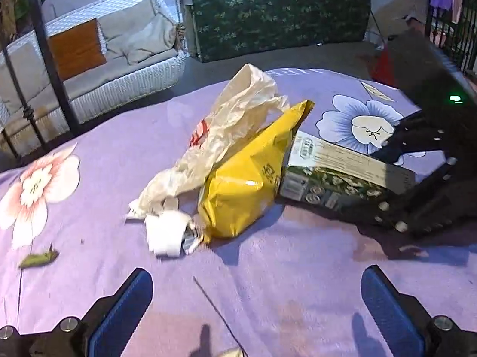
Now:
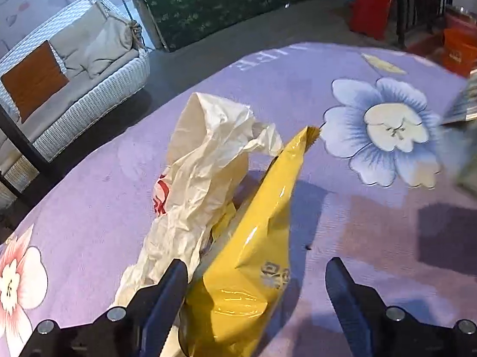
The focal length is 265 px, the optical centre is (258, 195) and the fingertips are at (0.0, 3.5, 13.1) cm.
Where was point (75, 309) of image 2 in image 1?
[97, 203]
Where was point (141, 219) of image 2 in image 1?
[176, 150]
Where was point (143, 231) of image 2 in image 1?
[177, 156]
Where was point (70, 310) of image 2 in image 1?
[92, 203]
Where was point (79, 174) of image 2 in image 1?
[128, 117]
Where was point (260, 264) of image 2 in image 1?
[263, 162]
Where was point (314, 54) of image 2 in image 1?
[326, 76]
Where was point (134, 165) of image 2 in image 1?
[178, 117]
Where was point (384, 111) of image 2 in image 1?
[368, 120]
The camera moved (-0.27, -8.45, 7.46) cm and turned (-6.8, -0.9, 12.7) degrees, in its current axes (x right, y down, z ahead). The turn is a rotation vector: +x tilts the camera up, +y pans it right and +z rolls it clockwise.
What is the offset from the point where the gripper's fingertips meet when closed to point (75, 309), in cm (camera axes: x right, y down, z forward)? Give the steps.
In image 1: (97, 203)
Lens distortion: too large to triangulate
Estimated depth: about 17.2 cm
Right of the camera: about -15.8 cm
Down from the camera: about 9.8 cm
From the fingertips = (right, down, depth) - fingertips = (-15.8, 9.8, 17.2) - (0.0, 3.5, 13.1) = (-15.8, 6.3, 4.1) cm
If I closed now, would that point be between the fingertips? no
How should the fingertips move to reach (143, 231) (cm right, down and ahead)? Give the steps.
In image 1: (177, 156)
Lens distortion: small
Without the rotation = (177, 156) rotated by (6.8, 0.9, -12.7) degrees = (170, 143)
Parallax in y = 143 - 231 = -88 px
Pixels from centre = 143 - 195 = -52 px
Depth = (focal length * move down - pixels from centre * move ahead) / parallax = (265 * (-8.45) - (-52) * 7.46) / (-88) = (-2239.25 - (-387.92)) / (-88) = -1851.33 / (-88) = 21.0 cm
Right of the camera: about -9.8 cm
Down from the camera: about 3.0 cm
From the fingertips = (right, down, depth) - fingertips = (-9.8, 3.0, 21.0) - (0.0, 3.5, 13.1) = (-9.8, -0.5, 7.9) cm
If I closed now, would that point be between the fingertips? no
